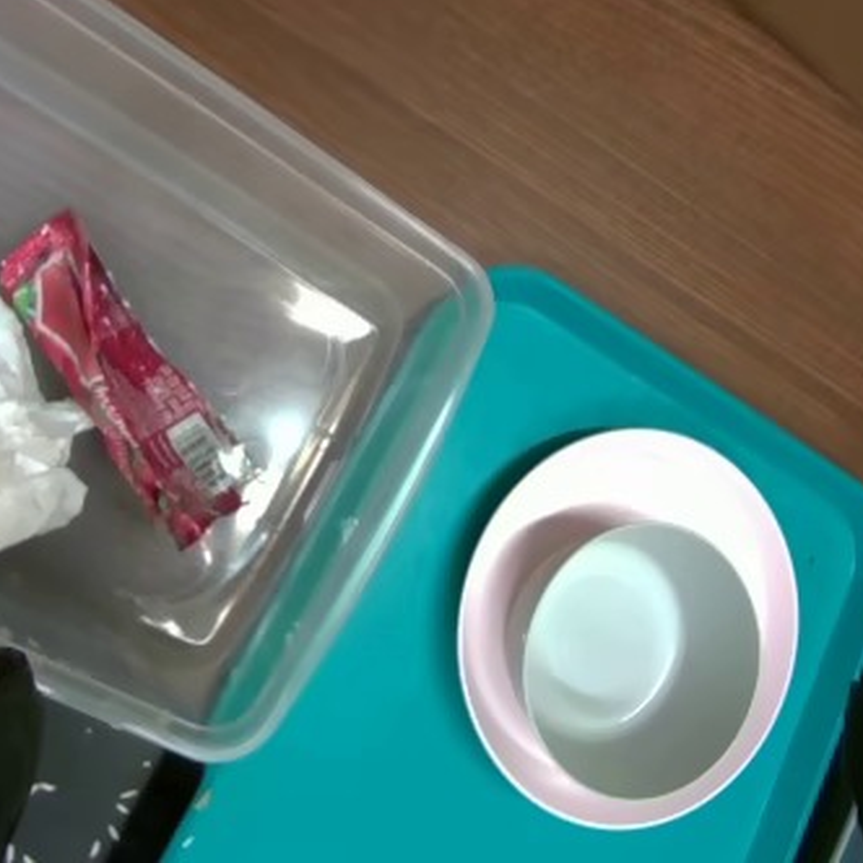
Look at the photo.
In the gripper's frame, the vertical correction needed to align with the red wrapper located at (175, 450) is 8.7 centimeters down.
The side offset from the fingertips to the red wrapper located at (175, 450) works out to 10.4 centimeters left.
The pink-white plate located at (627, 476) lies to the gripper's right.
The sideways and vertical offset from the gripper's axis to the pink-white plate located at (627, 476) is 8.8 centimeters right and 14.5 centimeters down.
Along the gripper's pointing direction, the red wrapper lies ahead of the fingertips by 20.8 centimeters.
